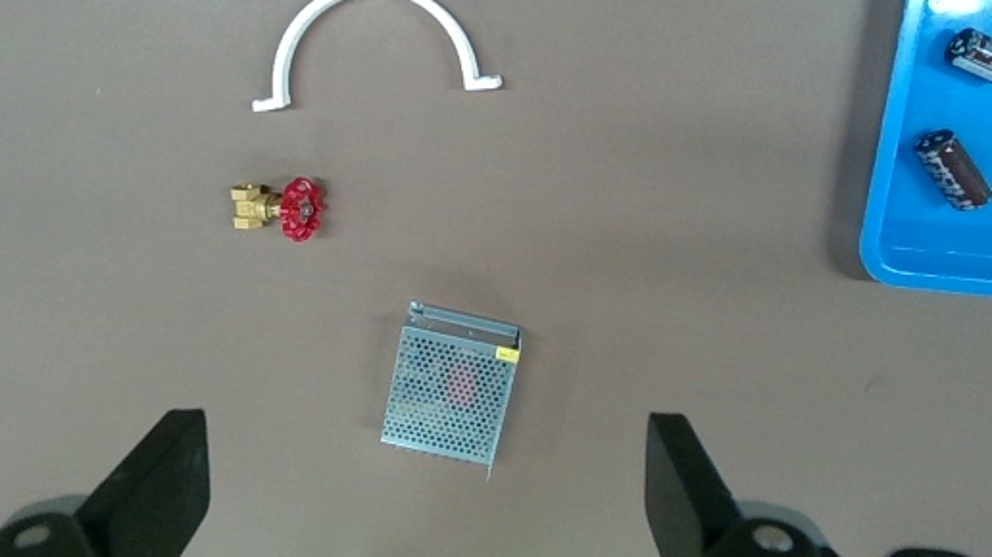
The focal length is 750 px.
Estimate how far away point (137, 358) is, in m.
0.674
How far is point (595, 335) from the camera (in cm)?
64.4
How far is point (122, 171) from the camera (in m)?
0.640
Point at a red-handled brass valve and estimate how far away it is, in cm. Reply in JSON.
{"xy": [298, 208], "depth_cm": 60.1}
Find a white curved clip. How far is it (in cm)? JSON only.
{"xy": [477, 83], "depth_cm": 58.3}
